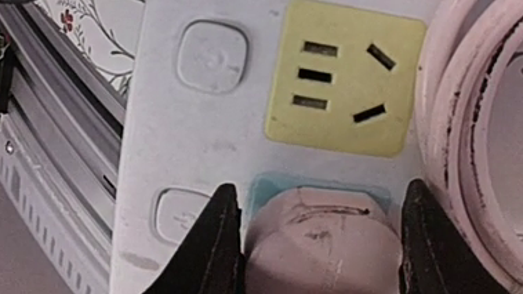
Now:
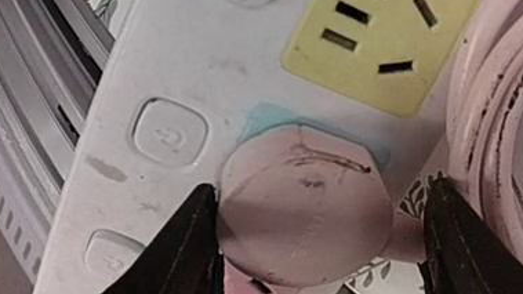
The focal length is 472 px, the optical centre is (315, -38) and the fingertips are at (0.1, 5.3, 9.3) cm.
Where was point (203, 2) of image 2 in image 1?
[182, 97]
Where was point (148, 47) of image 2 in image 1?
[148, 146]
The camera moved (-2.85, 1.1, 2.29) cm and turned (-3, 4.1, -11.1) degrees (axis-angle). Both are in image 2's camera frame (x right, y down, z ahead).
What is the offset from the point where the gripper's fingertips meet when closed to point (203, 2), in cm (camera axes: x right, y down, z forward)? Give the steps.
Same point in image 1: (182, 97)
Lens distortion: too large to triangulate
Estimated depth ≈ 9.0 cm
Right of the camera = (x - centre x) × depth / focal length = (203 - 315) × 9.0 / 472 = -2.1 cm
Down from the camera = (y - centre y) × depth / focal length = (2 - (-38)) × 9.0 / 472 = 0.8 cm
Offset = (right, down, depth) - fingertips = (-2.1, 0.8, 9.0) - (0.1, 5.3, 9.3) = (-2.2, -4.5, -0.3) cm
Between the fingers? no
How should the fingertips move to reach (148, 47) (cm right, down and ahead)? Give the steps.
Same point in image 1: (148, 146)
Lens distortion: too large to triangulate
Estimated depth ≈ 9.0 cm
Right of the camera ≈ -3.4 cm
Down from the camera ≈ 1.7 cm
Offset = (right, down, depth) - fingertips = (-3.4, 1.7, 9.0) - (0.1, 5.3, 9.3) = (-3.5, -3.6, -0.3) cm
Between the fingers? no
